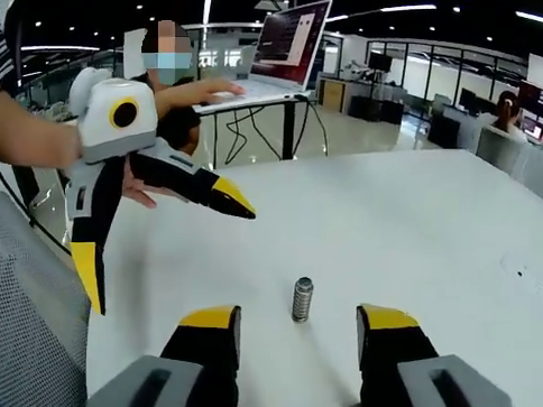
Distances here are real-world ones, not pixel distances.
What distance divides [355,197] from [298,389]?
36.8cm

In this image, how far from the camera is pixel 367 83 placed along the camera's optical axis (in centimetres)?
422.4

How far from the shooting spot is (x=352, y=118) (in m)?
4.30

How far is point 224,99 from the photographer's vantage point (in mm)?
488

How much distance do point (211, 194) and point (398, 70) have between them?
6131 mm

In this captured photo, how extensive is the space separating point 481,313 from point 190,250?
1.335ft

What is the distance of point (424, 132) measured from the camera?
3.81m

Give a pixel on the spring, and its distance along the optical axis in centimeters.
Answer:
(303, 297), 19.2 centimeters

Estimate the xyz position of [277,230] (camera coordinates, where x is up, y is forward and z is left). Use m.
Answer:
(-0.040, 0.353, -0.009)

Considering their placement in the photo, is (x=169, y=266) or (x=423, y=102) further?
(x=423, y=102)

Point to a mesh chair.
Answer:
(1, 325)

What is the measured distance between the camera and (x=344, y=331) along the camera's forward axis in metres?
0.20

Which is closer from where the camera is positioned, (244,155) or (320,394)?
(320,394)

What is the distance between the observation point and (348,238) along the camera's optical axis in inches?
13.33

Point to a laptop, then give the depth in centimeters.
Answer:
(292, 38), 53.4 centimeters

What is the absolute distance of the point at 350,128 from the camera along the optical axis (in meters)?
3.62

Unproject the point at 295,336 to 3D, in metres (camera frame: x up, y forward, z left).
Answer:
(-0.128, 0.202, -0.021)

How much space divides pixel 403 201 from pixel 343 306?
31.3 cm

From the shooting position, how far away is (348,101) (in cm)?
438.7

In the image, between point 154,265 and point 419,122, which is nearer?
point 154,265
